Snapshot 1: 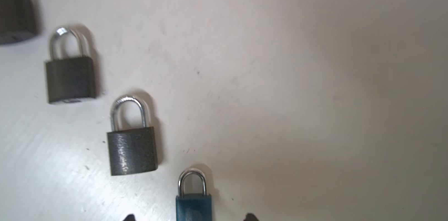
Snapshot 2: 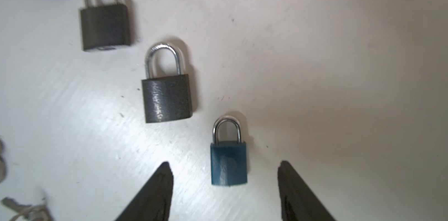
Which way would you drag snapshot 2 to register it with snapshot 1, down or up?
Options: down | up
down
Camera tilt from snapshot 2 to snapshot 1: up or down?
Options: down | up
up
